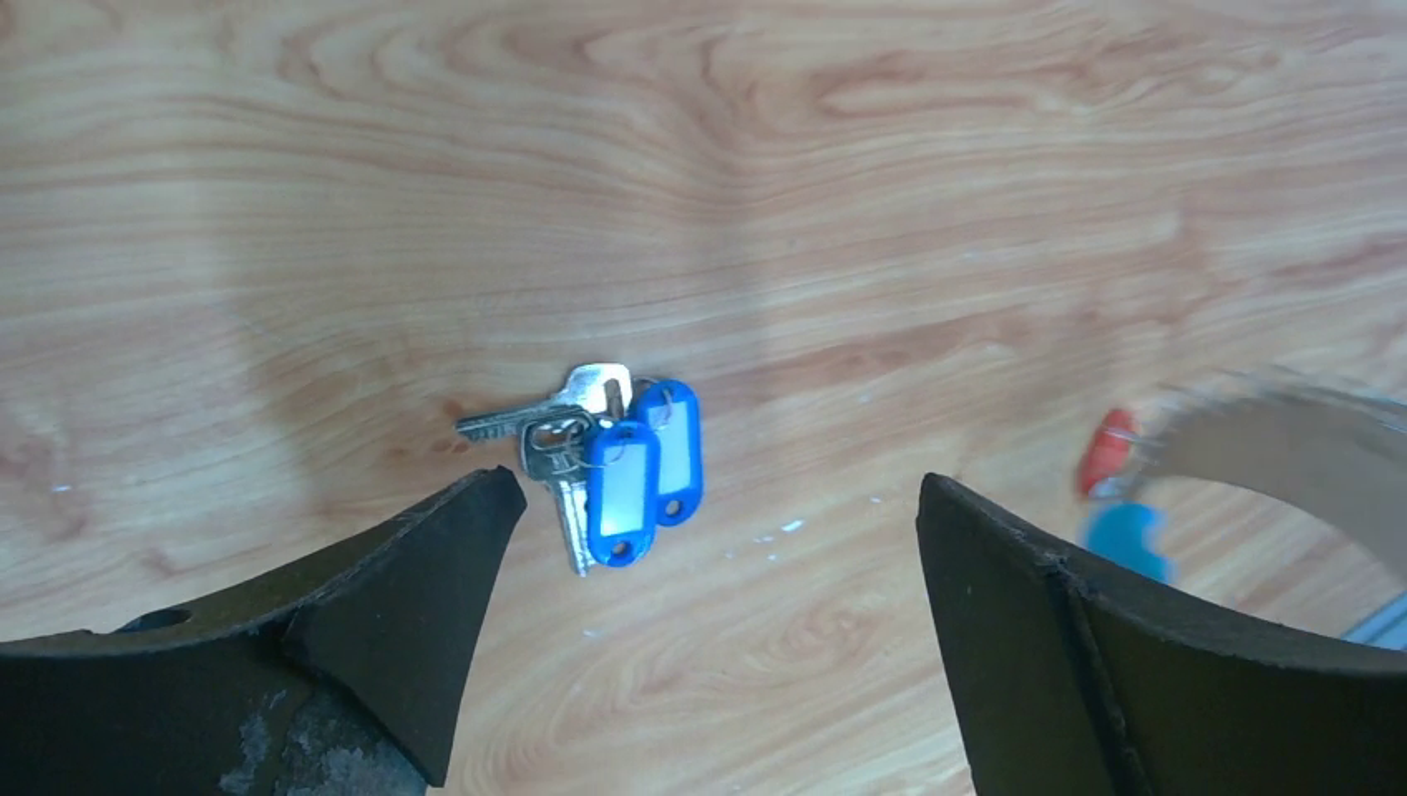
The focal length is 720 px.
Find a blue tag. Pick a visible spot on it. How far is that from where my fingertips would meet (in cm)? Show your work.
Where the fingertips would meet: at (709, 489), depth ≈ 14.9 cm
Blue tag: at (666, 407), depth ≈ 22.5 cm
Forward = object depth - fingertip depth = 22.5 - 14.9 = 7.6 cm
Right of the fingertips ≈ -1.4 cm
Down from the fingertips ≈ -1.7 cm
Total distance = √(forward² + right² + down²) = √(7.6² + (-1.4)² + (-1.7)²) = 7.9 cm
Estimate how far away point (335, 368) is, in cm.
18.7
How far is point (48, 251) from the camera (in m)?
0.158
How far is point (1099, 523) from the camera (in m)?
0.344
